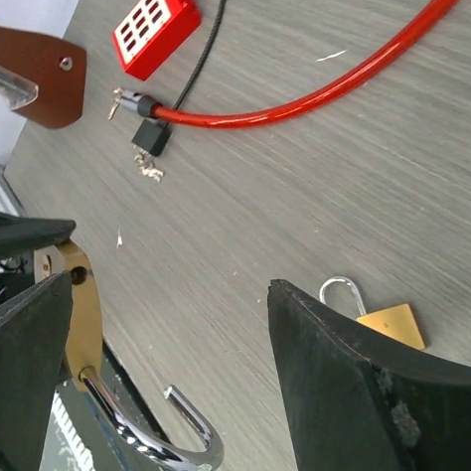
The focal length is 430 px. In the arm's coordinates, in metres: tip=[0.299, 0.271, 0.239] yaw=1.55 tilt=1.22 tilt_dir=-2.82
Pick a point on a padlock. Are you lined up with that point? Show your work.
Padlock: at (390, 321)
Where the gripper would land if it went straight down: (372, 304)
Error right in the image: about 0.013 m
Error up in the image: about -0.013 m
Image right, in the arm's axes = (cos(yaw), sin(yaw)) = (cos(1.55), sin(1.55)) = (0.021, 1.000)
Image up, in the arm's axes = (-sin(yaw), cos(yaw)) = (-1.000, 0.021)
Move = error right * image right + error up * image up = 0.013 * (0.021, 1.000) + (-0.013) * (-1.000, 0.021) = (0.013, 0.013) m
Goal = tip + move = (0.299, 0.271) + (0.013, 0.013) = (0.312, 0.284) m
Distance to move = sqrt(0.013^2 + 0.013^2) = 0.018 m
Lined up (within 0.02 m)? 0.018 < 0.02, so yes
